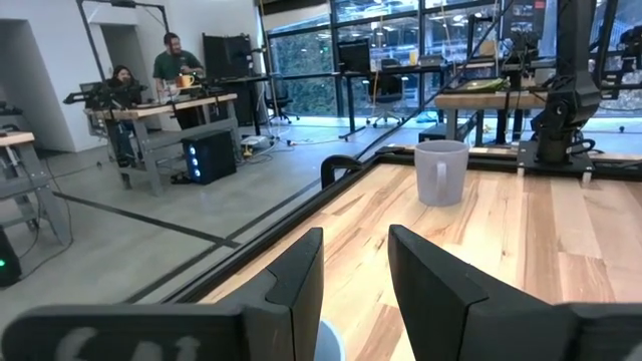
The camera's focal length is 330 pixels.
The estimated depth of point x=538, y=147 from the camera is 66 cm.
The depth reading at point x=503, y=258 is 41 cm.
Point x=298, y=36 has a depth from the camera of 500 cm.
